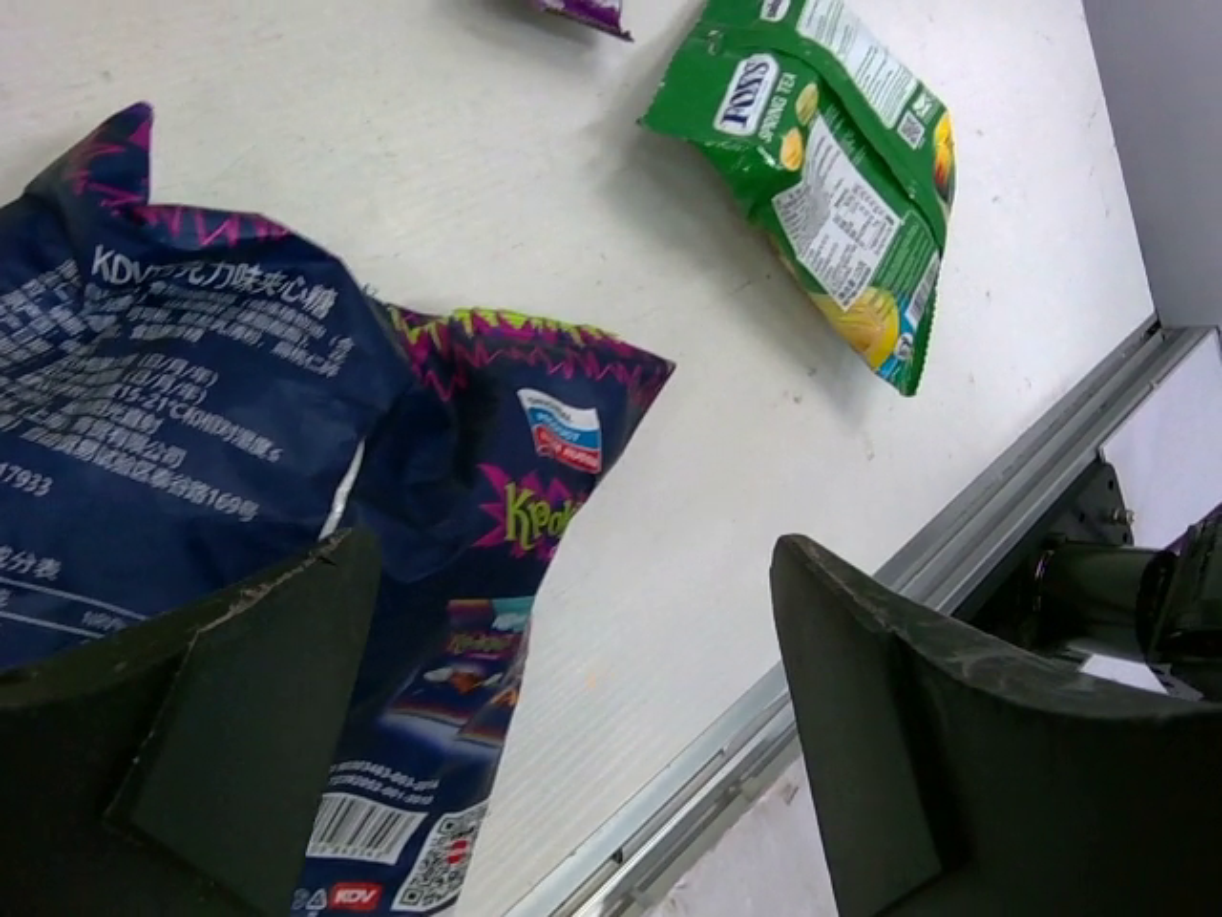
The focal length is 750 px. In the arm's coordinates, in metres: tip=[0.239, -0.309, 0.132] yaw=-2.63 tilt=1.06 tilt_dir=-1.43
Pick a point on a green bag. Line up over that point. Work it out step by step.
Green bag: pixel (829, 142)
Spot straight below the gripper: (498, 544)
Error right in the image ≈ 0.152 m
Error up in the image ≈ 0.152 m
Image right, in the arm's axes = (cos(yaw), sin(yaw)) = (cos(-2.63), sin(-2.63)) = (-0.872, -0.490)
Image up, in the arm's axes = (-sin(yaw), cos(yaw)) = (0.490, -0.872)
Move = error right × image right + error up × image up = 0.152 × (-0.872, -0.490) + 0.152 × (0.490, -0.872) = (-0.058, -0.207) m
Goal = tip + move = (0.239, -0.309) + (-0.058, -0.207) = (0.181, -0.516) m
Distance to move = √((-0.058)² + (-0.207)²) = 0.215 m
Lined up before the move (within 0.02 m)? 0.215 ≥ 0.02, so no
